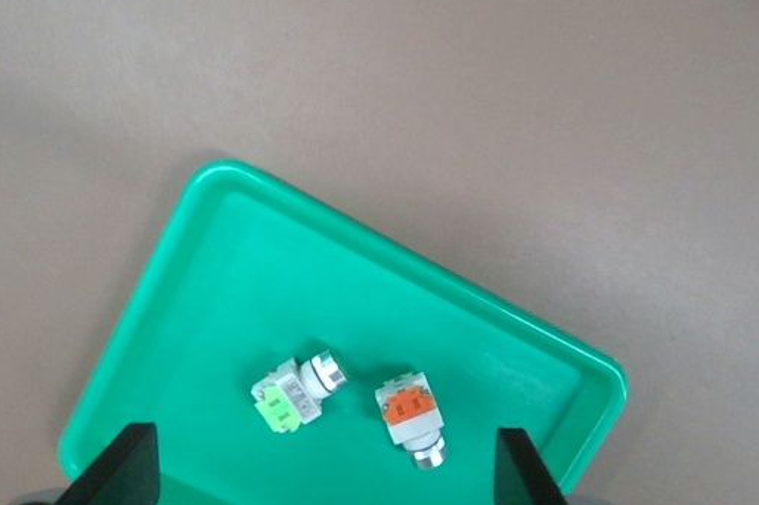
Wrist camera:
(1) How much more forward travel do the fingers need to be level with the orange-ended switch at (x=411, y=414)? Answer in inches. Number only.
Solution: 8.6
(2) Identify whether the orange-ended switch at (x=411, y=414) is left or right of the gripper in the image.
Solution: right
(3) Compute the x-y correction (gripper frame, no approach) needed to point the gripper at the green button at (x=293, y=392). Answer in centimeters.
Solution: left 3.7, down 5.4
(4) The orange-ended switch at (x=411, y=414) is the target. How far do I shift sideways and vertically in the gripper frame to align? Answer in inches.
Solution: right 1.7, down 2.8
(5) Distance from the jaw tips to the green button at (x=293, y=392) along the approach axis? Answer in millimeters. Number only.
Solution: 213
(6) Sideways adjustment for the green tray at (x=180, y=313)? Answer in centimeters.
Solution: left 11.8
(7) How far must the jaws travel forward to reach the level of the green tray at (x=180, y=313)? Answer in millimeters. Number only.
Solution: 236
